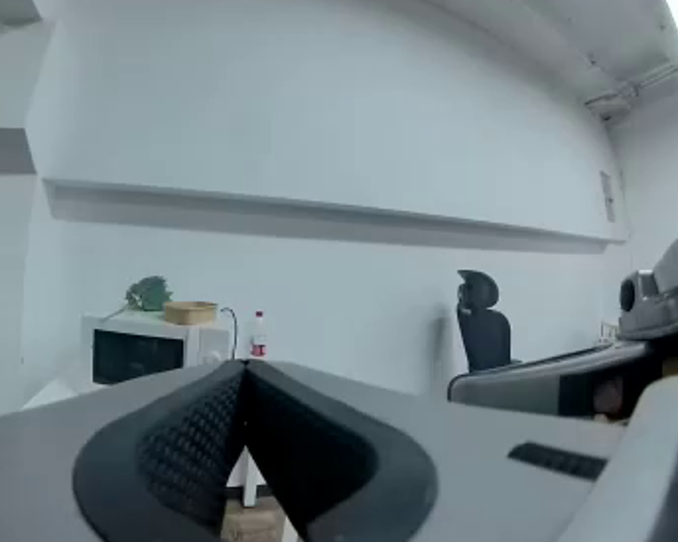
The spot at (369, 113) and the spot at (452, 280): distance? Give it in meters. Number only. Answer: 1.05
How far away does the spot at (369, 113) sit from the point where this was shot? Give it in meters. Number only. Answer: 1.38
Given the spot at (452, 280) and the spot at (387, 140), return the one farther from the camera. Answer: spot at (452, 280)
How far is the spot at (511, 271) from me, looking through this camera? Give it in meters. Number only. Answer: 2.09
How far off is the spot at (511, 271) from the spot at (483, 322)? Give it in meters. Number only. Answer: 0.85
